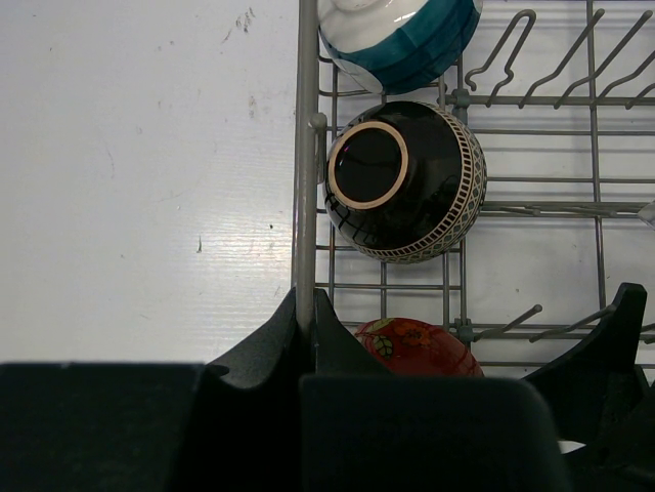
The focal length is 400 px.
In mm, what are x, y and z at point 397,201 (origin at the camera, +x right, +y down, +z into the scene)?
(41, -27, 227)

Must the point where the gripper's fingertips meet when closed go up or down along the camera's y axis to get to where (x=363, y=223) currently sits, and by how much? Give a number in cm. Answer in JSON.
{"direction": "up", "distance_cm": 3.2}

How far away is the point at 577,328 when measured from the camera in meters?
0.30

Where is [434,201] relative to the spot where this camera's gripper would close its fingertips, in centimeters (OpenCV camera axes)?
(6.7, -4.4, 7.7)

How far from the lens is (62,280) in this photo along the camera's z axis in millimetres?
351

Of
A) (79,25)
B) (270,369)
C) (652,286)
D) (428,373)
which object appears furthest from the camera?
(79,25)

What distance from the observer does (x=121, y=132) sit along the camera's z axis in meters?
0.36

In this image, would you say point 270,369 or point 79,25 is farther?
point 79,25

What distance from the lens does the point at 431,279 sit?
345 millimetres

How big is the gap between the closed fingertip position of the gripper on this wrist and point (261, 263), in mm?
204

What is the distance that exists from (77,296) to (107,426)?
0.38m

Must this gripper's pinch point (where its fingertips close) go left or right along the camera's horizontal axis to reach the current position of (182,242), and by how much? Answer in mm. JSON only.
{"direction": "left", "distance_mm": 120}

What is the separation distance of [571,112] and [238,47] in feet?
0.99

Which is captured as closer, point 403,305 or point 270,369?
point 270,369

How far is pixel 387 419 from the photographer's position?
0.03m

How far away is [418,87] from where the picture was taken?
0.27 meters

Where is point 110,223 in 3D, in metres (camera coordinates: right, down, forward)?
(-0.192, -0.022, 0.354)

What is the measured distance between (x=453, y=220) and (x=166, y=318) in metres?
0.25

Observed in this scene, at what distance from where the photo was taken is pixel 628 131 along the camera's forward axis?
0.34 metres

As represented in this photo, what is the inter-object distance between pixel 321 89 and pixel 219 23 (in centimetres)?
11.6

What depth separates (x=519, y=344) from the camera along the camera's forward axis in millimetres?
336

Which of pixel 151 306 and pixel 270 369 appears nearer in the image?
pixel 270 369

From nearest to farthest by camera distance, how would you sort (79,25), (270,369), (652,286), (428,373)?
(270,369), (428,373), (652,286), (79,25)

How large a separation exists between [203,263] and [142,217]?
2.72 inches

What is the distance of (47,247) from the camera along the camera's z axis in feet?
1.16

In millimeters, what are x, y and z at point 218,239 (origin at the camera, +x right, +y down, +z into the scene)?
(-94, -8, 350)

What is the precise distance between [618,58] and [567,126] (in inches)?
2.99
